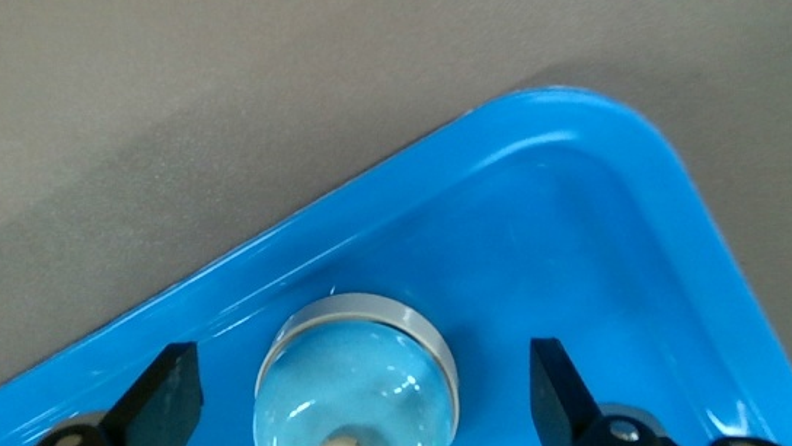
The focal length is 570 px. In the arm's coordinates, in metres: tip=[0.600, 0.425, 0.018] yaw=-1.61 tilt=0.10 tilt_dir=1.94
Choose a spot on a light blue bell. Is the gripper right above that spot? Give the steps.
Light blue bell: at (354, 397)
Spot straight below the gripper: (363, 350)
Gap right in the image ≈ 0.000 m
Gap up in the image ≈ -0.005 m
Image right, in the arm's axes = (cos(yaw), sin(yaw)) = (cos(-1.61), sin(-1.61)) = (-0.039, -0.999)
Image up, in the arm's axes = (-sin(yaw), cos(yaw)) = (0.999, -0.039)
Move = gap right * image right + gap up * image up = 0.000 * (-0.039, -0.999) + (-0.005) * (0.999, -0.039) = (-0.005, 0.000) m
New position = tip + move = (0.600, 0.425) + (-0.005, 0.000) = (0.595, 0.425) m
Distance to move = sqrt((-0.005)^2 + 0.000^2) = 0.005 m
Lined up (within 0.02 m)? 0.005 < 0.02, so yes
